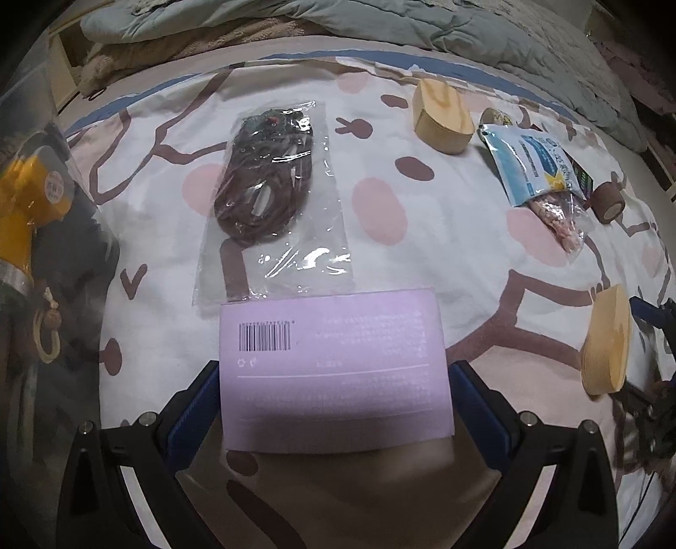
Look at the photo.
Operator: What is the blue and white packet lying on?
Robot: A patterned white cloth
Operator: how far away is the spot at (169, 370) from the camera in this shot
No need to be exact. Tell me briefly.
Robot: It's about 100 mm away.
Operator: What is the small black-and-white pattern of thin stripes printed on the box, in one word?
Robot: Barcode
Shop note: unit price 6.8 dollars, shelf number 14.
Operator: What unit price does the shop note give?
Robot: The unit price is 6.8 dollars.
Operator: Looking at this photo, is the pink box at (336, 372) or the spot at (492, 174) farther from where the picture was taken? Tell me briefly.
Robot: The spot at (492, 174), by depth.
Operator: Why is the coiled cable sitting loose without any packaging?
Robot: It isn't loose; the coiled cable is inside a clear plastic bag.
